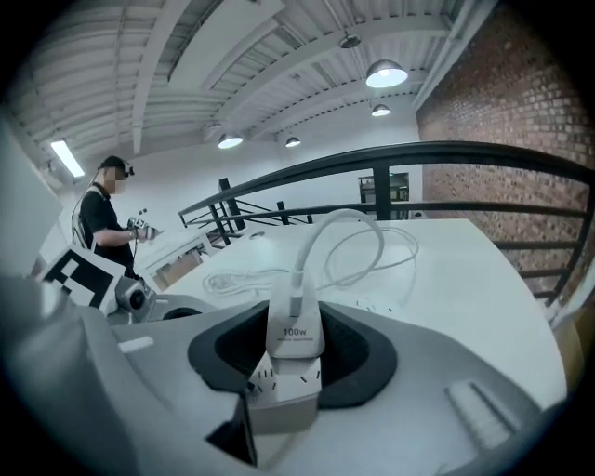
1. distance from camera to the surface at (194, 159)?
A: 2.99 m B: 4.45 m
A
2. distance from camera to the surface at (229, 128)?
A: 6.29 m B: 3.37 m
B
3. distance from camera to the surface at (348, 177)?
A: 2.61 m B: 4.86 m
B
4. distance from camera to the surface at (397, 265)?
A: 0.32 m B: 0.22 m
B
5. distance from camera to the surface at (300, 159)?
A: 17.34 m B: 5.28 m C: 9.57 m
B
6. distance from camera to the surface at (229, 154)?
A: 1.74 m B: 0.37 m C: 0.81 m D: 3.76 m
D
7. What's the 3D distance the surface at (229, 154) to the surface at (380, 131)?
A: 9.74 m B: 6.91 m C: 4.89 m
C
8. How far into the scene is the surface at (380, 131), counting from the camera?
A: 6.86 m B: 3.51 m
B
